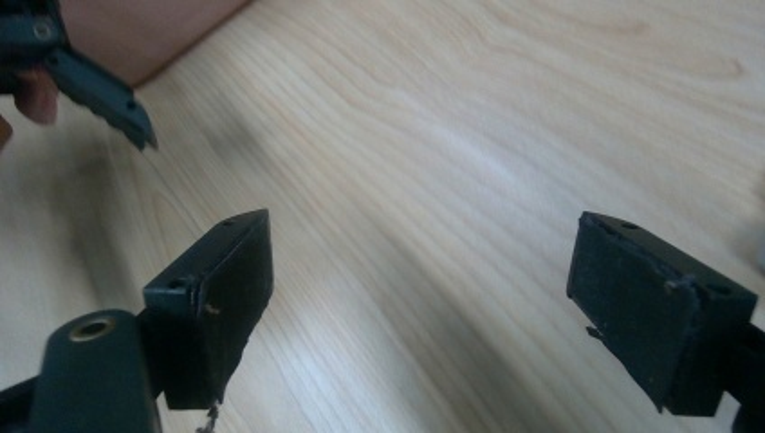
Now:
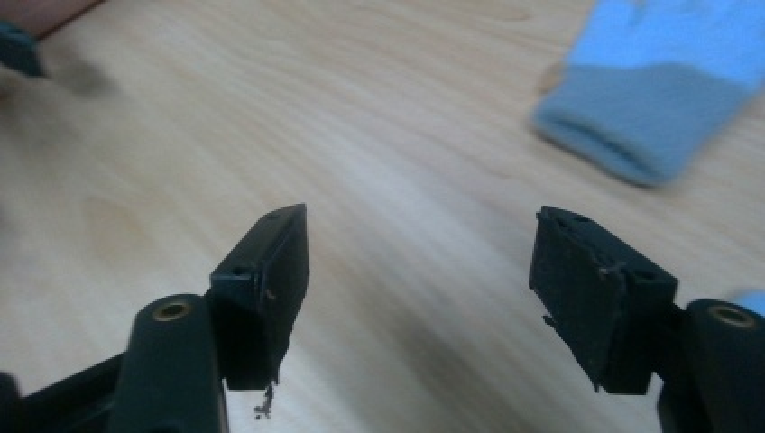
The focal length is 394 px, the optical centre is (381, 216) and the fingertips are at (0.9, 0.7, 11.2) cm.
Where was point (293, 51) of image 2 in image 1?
[414, 104]
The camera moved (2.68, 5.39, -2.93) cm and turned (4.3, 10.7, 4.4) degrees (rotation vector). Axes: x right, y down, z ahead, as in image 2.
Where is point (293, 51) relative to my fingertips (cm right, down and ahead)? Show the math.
Match in image 1: (414, 104)
Lens distortion: small
Without the rotation = (414, 104) rotated by (-4.3, -10.7, -4.4) degrees = (333, 136)
Shift in y = 136 - 51 = 85 px
Pixels from centre = 136 - 216 = -80 px
Depth = (focal length * move down - pixels from centre * move ahead) / shift = (394 * 5.39 - (-80) * (-2.93)) / 85 = (2123.66 - 234.4) / 85 = 1889.26 / 85 = 22.2 cm
Right of the camera = (x - centre x) * depth / focal length = (293 - 381) * 22.2 / 394 = -5.0 cm
Down from the camera = (y - centre y) * depth / focal length = (51 - 216) * 22.2 / 394 = -9.3 cm
Offset = (right, down, depth) - fingertips = (-5.0, -9.3, 22.2) - (0.9, 0.7, 11.2) = (-5.9, -10.0, 11.0) cm
Between the fingers? no
